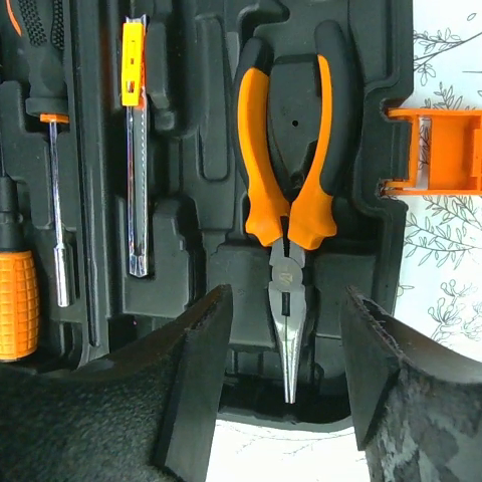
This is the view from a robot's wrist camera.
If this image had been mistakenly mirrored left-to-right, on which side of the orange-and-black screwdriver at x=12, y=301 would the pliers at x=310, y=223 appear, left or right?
left
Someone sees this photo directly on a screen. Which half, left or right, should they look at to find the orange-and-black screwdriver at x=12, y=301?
left
